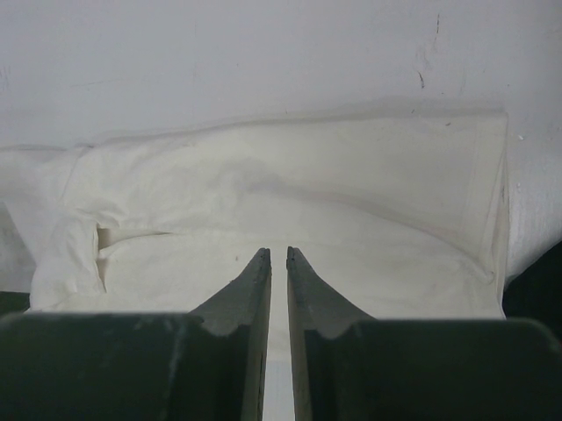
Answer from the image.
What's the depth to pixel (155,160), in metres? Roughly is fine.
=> 0.36 metres
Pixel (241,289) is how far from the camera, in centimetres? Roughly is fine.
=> 10 centimetres
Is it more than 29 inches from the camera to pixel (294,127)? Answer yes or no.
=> no
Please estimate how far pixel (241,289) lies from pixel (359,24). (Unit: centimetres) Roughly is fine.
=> 27 centimetres
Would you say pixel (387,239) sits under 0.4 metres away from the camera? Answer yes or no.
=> yes
